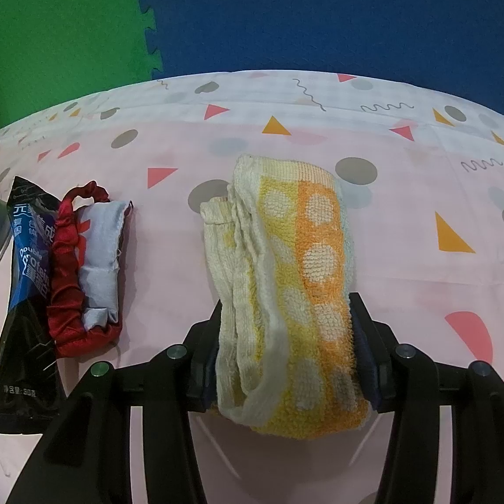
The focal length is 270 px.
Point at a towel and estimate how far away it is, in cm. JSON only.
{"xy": [280, 253], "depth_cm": 10.3}
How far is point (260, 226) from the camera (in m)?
0.108
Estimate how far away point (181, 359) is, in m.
0.071
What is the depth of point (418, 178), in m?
0.183
